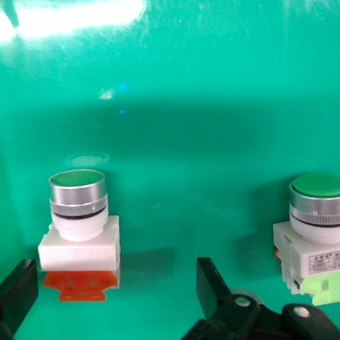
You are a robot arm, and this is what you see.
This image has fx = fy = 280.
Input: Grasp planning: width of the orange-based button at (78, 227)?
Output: Around 3.8 centimeters
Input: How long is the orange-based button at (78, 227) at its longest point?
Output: Around 6.8 centimeters
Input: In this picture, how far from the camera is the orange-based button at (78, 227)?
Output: Around 13.1 centimeters
